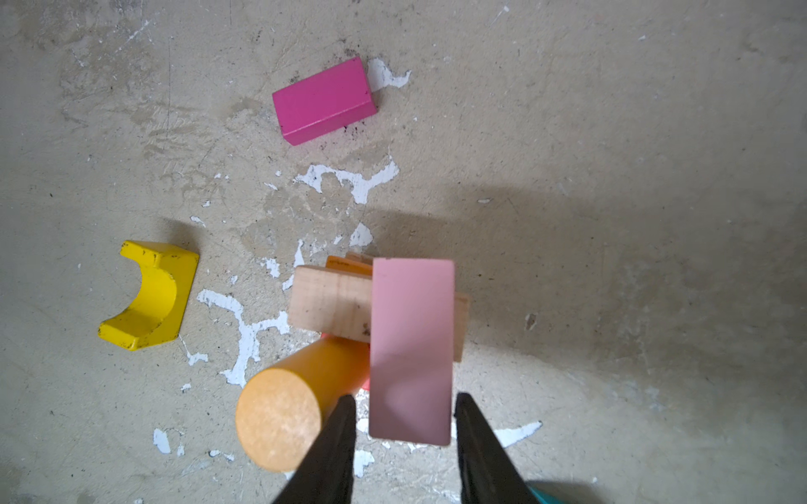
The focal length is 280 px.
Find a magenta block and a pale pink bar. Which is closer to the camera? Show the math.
Magenta block: at (329, 100), depth ≈ 17.3 cm
Pale pink bar: at (413, 284), depth ≈ 9.7 cm
Comparison: 9.7 < 17.3
Closer to the camera: pale pink bar
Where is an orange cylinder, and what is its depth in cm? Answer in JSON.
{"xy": [287, 401], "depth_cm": 8.8}
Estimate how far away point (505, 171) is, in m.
0.169
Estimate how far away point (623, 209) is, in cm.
15.8
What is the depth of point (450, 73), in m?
0.177
